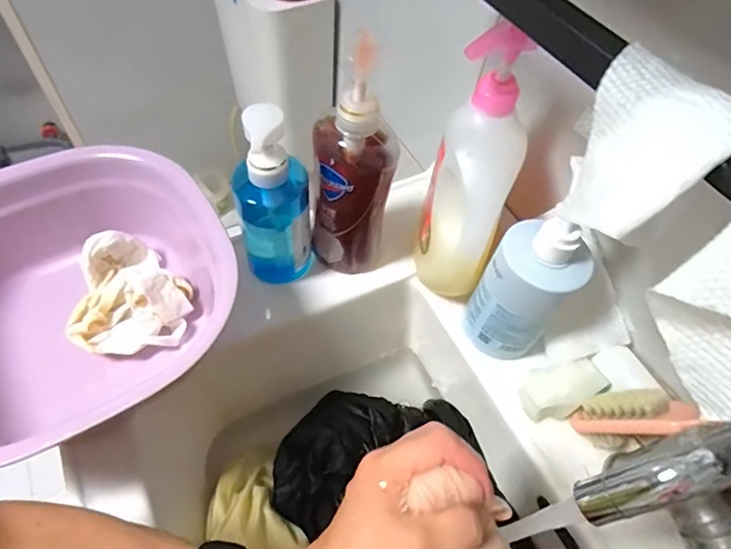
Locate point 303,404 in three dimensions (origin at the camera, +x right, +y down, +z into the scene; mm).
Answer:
(-72, 149, 541)

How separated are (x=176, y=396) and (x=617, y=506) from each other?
364 mm

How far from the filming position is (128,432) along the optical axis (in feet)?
1.361

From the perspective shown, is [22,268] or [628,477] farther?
[22,268]

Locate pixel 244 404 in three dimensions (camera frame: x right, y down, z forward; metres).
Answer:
(-0.131, 0.139, 0.503)

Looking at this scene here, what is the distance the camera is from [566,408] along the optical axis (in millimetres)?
449

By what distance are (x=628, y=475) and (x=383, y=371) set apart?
34.3 centimetres

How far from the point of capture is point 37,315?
0.470 m

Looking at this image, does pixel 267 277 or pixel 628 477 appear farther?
pixel 267 277

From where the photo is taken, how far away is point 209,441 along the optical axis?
1.590ft

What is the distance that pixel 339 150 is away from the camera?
416mm

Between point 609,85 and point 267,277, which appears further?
point 267,277

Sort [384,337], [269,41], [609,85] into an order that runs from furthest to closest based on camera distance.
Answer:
[269,41]
[384,337]
[609,85]

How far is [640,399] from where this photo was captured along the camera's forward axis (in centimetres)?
39.8

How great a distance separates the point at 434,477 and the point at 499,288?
0.659 ft

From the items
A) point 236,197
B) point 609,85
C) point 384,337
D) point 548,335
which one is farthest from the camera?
point 384,337

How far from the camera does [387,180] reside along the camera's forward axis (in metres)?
0.414

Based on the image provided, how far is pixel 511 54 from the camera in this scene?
1.201 feet

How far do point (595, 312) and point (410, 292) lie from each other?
0.596 feet

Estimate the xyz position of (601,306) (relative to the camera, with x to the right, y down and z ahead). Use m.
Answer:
(0.219, 0.030, 0.456)

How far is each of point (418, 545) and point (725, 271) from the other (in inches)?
7.19

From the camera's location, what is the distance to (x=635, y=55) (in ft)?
0.789

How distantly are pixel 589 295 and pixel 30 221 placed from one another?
21.30 inches
